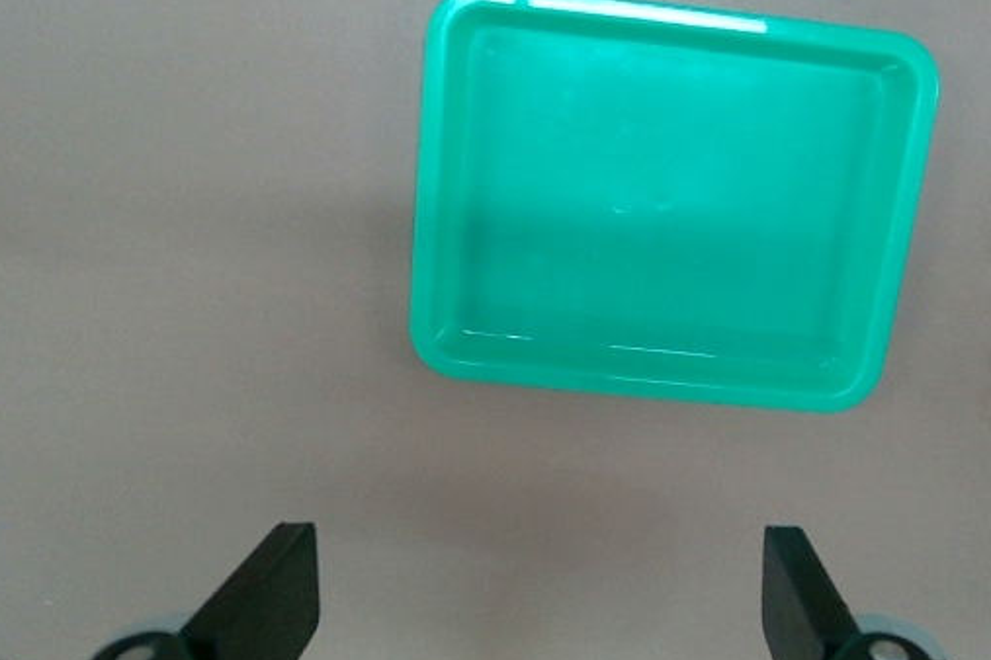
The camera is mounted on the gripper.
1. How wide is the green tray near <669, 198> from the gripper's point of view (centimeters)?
around 32.9cm
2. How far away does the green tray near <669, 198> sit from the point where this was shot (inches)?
around 20.9in
